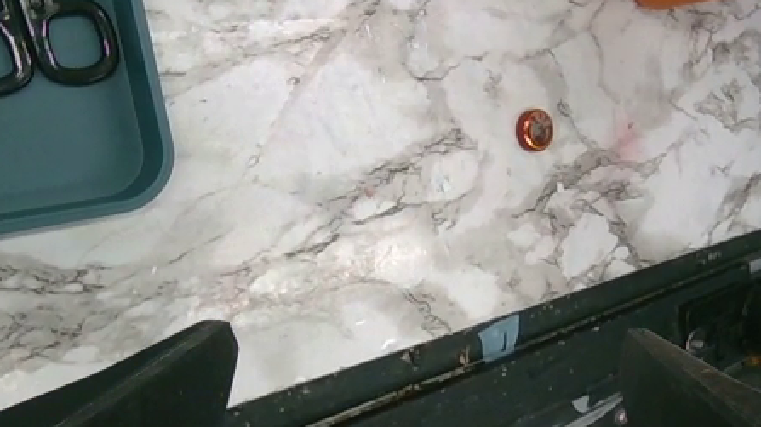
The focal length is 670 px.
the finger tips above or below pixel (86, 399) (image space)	above
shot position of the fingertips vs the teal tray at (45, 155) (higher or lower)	lower
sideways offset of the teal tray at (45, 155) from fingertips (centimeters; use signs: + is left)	15
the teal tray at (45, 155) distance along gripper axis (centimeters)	12
